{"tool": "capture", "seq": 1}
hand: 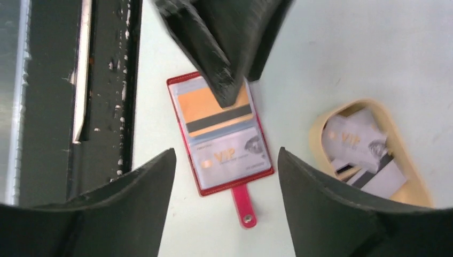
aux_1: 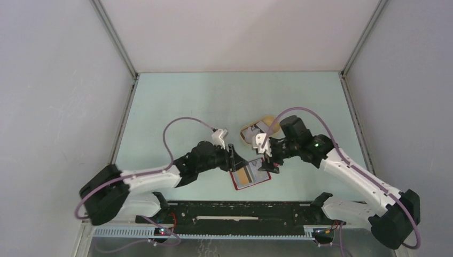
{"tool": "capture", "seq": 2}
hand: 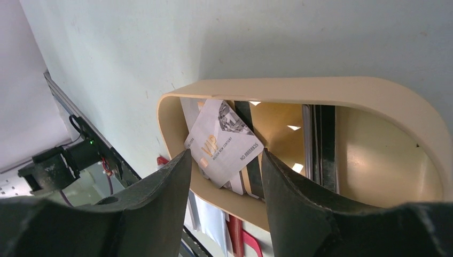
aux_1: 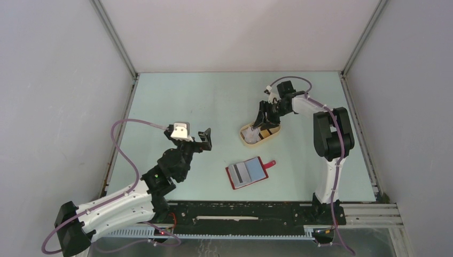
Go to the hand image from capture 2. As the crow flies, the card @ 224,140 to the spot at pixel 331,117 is eight centimetres.
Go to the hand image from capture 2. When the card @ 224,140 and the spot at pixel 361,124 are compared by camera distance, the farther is the card @ 224,140.
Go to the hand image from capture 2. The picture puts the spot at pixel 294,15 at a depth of thirteen centimetres.
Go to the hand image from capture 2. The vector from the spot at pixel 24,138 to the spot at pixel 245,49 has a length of eighty-eight centimetres.
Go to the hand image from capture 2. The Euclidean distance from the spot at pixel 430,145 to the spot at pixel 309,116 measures five centimetres.
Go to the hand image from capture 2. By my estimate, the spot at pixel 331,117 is twelve centimetres from the camera.
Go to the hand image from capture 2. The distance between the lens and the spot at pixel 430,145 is eight centimetres.
